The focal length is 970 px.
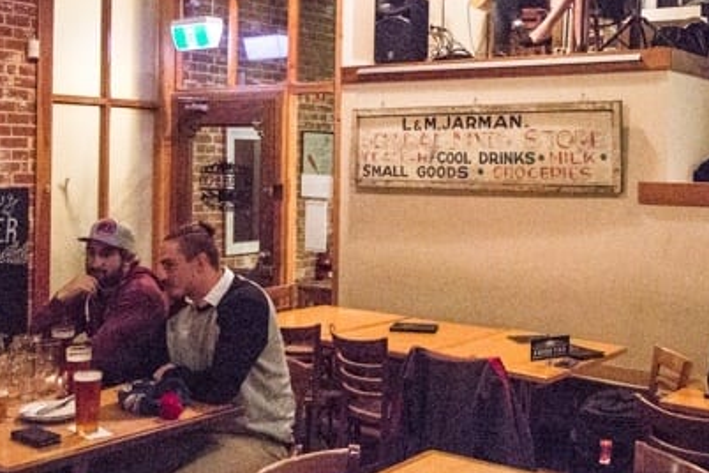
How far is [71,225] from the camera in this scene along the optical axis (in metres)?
6.84

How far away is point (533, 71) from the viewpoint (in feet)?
17.7

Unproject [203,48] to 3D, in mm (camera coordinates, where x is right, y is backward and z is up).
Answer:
(-1046, -6804, 1311)

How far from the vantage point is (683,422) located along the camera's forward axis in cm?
310

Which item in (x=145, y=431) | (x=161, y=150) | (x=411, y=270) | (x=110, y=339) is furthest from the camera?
(x=161, y=150)

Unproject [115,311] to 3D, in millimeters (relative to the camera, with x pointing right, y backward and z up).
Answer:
(-935, -3968, -288)

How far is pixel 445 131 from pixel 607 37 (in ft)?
4.81

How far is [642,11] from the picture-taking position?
6.89 meters

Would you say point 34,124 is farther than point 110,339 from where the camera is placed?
Yes

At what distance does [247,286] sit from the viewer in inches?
138

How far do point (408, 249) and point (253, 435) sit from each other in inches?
106

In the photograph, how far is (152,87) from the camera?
7.33 m

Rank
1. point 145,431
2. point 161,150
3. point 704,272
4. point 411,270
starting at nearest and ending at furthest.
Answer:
1. point 145,431
2. point 704,272
3. point 411,270
4. point 161,150

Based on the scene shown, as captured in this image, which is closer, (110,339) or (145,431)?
(145,431)

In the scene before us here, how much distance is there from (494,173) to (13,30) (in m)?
3.19

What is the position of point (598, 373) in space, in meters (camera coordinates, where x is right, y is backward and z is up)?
(1.25, -4.98, -0.70)

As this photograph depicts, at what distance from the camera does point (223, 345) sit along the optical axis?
3.47 m

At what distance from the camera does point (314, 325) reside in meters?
4.71

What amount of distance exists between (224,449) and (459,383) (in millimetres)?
871

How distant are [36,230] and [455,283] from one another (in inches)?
108

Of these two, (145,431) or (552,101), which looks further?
(552,101)

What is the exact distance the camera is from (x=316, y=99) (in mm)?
7586

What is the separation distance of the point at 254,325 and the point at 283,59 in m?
4.43
